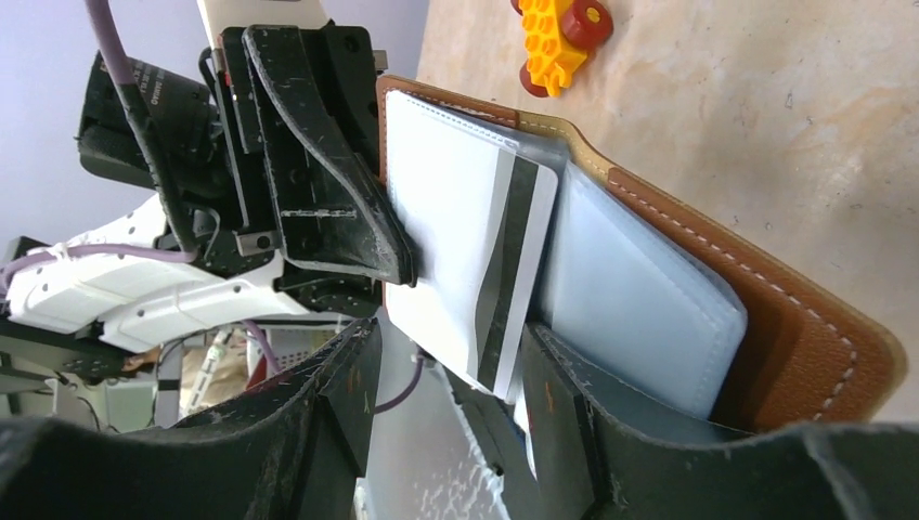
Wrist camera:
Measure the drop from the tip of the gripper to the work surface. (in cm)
12.0
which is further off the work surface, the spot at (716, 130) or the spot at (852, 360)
spot at (852, 360)
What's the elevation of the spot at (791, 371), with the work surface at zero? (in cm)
9.1
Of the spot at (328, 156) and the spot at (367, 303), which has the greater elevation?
spot at (328, 156)
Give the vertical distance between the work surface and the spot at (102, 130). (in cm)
25.5
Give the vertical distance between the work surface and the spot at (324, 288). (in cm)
12.3
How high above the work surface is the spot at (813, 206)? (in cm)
0.0
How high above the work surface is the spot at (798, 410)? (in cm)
8.9
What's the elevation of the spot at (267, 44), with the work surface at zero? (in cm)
17.9
